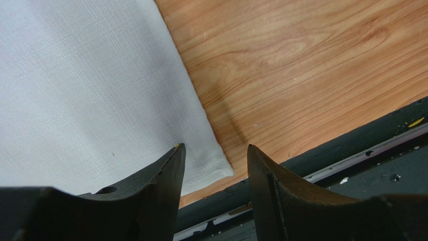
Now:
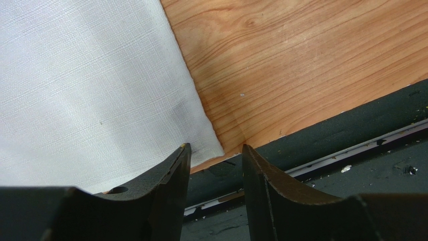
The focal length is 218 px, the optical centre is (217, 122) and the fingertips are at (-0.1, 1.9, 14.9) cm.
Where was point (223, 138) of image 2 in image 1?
[236, 164]
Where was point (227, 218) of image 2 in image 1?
[240, 231]
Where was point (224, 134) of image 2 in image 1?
[238, 160]
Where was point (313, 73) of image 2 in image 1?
[318, 104]
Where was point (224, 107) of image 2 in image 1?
[239, 136]
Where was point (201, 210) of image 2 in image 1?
[214, 224]
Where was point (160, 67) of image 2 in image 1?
[173, 100]
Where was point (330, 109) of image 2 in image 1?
[331, 133]
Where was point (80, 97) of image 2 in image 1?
[90, 131]
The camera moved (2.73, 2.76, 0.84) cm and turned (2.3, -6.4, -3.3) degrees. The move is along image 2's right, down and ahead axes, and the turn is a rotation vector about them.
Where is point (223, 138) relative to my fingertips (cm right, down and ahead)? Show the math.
Same point in image 1: (236, 164)
Lens distortion: small
With the camera's turn undone = (236, 164) rotated by (-2.3, 6.4, 3.3) degrees = (258, 176)
Disparity in y = 176 - 138 = 38 px
Pixels from centre = 176 - 122 = 54 px
Depth = (focal length · move down - pixels from centre · move ahead) / disparity = (218 · 2.76 - 54 · 0.84) / 38 = (601.68 - 45.36) / 38 = 556.32 / 38 = 14.6 cm
Right of the camera = (x - centre x) · depth / focal length = (223 - 217) · 14.6 / 218 = 0.4 cm
Down from the camera = (y - centre y) · depth / focal length = (138 - 122) · 14.6 / 218 = 1.1 cm
Offset = (right, down, depth) - fingertips = (0.4, 1.1, 14.6) - (-0.1, 1.9, 14.9) = (0.5, -0.8, -0.3) cm
Between the fingers? yes
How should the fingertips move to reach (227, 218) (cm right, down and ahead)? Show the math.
Same point in image 1: (240, 231)
Lens distortion: small
With the camera's turn undone = (240, 231) rotated by (-2.3, 6.4, 3.3) degrees = (259, 246)
Disparity in x = 259 - 227 = 32 px
Pixels from centre = 259 - 217 = 42 px
Depth = (focal length · move right - pixels from centre · move ahead) / disparity = (218 · 2.73 - 42 · 0.84) / 32 = (595.14 - 35.28) / 32 = 559.86 / 32 = 17.5 cm
Right of the camera = (x - centre x) · depth / focal length = (227 - 217) · 17.5 / 218 = 0.8 cm
Down from the camera = (y - centre y) · depth / focal length = (218 - 122) · 17.5 / 218 = 7.7 cm
Offset = (right, down, depth) - fingertips = (0.8, 7.7, 17.5) - (-0.1, 1.9, 14.9) = (0.9, 5.8, 2.6) cm
Between the fingers? no
